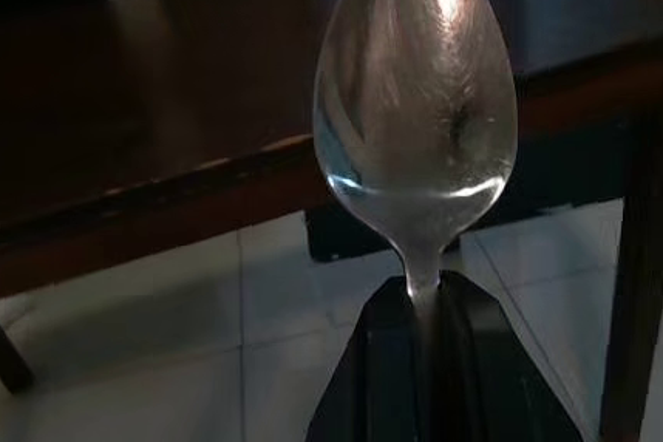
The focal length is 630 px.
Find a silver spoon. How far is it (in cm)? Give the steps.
Location: (414, 82)
Edge pixels: (312, 123), (516, 123)
Apparent size = 516 − 312 = 204 px
Actual size ≈ 3.9 cm
Depth = focal length × actual size / apparent size = 630 × 3.9 / 204 = 12.0 cm
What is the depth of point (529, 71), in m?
0.459
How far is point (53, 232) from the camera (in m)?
0.419
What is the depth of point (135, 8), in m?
0.862
